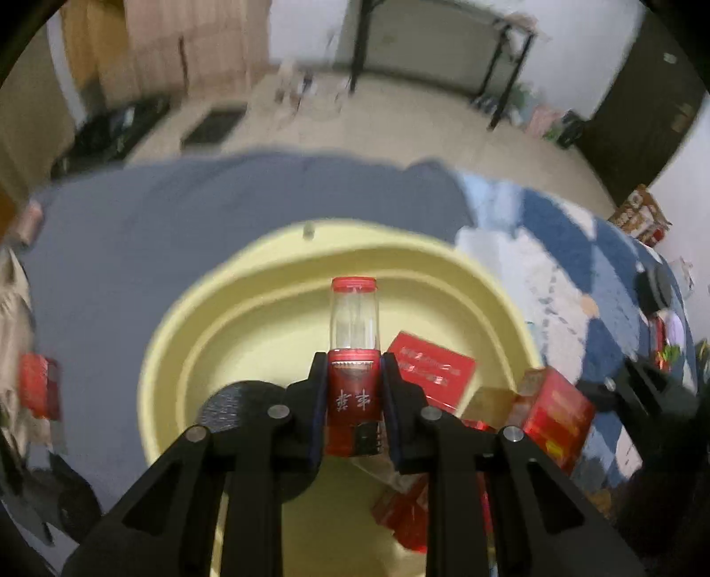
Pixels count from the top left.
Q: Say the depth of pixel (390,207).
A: 20.8cm.
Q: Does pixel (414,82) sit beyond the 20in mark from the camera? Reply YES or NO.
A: YES.
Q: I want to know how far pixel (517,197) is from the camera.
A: 24.3cm.
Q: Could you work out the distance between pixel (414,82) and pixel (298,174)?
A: 177.9cm.
